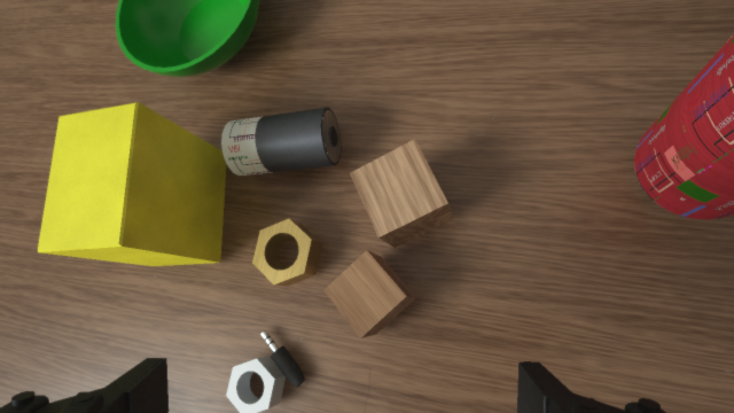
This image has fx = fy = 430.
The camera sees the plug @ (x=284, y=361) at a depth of 22.8 centimetres.
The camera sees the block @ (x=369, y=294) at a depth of 20.2 centimetres.
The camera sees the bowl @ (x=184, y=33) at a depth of 30.7 centimetres.
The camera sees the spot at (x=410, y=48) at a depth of 25.9 centimetres.
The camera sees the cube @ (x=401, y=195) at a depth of 20.2 centimetres.
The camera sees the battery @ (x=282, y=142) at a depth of 23.2 centimetres.
